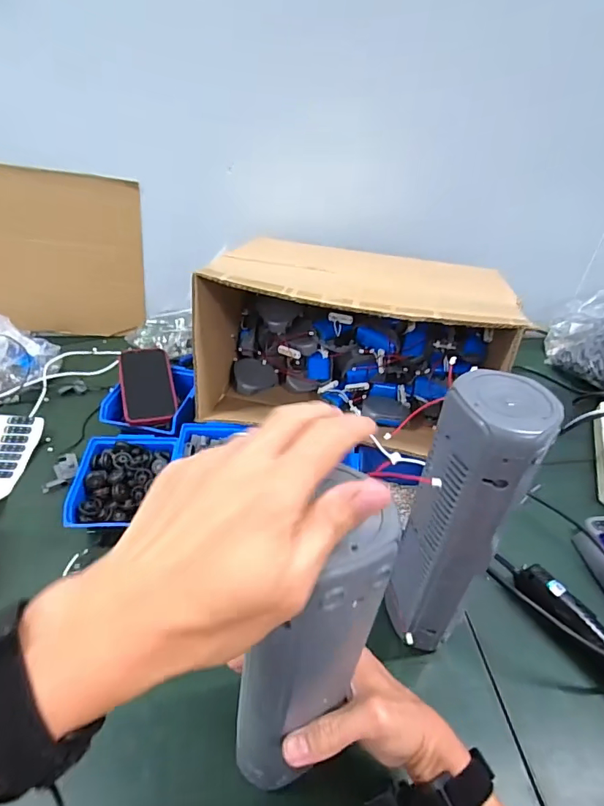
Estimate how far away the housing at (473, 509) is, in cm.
43.5
